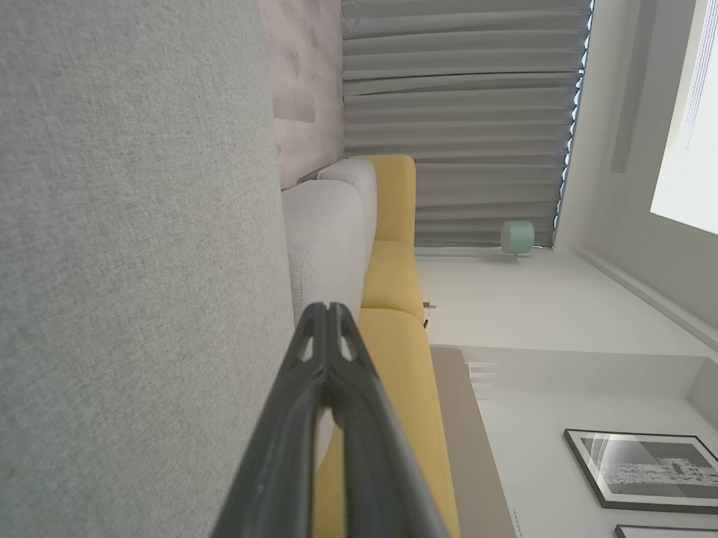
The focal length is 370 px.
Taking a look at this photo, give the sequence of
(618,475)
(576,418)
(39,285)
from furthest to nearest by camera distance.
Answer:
(576,418) > (618,475) > (39,285)

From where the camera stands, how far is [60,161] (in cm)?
11.9

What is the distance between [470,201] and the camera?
3.688 m

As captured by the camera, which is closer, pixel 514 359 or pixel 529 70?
pixel 514 359

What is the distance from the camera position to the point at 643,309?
248.7cm

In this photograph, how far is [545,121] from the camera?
3.399 metres

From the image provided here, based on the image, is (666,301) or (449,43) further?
(449,43)

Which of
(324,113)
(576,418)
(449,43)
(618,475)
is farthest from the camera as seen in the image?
(449,43)

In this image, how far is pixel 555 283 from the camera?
9.532 feet

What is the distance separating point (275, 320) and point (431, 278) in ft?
9.036

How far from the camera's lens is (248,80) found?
0.300 metres

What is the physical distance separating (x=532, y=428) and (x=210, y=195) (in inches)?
80.22

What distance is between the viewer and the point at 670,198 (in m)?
2.684

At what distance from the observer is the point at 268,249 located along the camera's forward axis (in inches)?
12.96

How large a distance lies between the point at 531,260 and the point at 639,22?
6.533ft

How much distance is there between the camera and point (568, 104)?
3.340 meters

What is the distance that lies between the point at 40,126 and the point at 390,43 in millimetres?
3699

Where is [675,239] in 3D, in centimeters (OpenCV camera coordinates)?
(211.4, -19.6, 257.1)

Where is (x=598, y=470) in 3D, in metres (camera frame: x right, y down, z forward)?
(1.010, 0.851, 1.555)

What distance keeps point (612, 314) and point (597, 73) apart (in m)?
2.076

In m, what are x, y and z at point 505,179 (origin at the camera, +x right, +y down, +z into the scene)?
(1.369, -0.840, 3.598)

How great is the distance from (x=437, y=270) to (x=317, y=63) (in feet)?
5.994

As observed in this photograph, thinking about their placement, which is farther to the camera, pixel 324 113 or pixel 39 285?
pixel 324 113
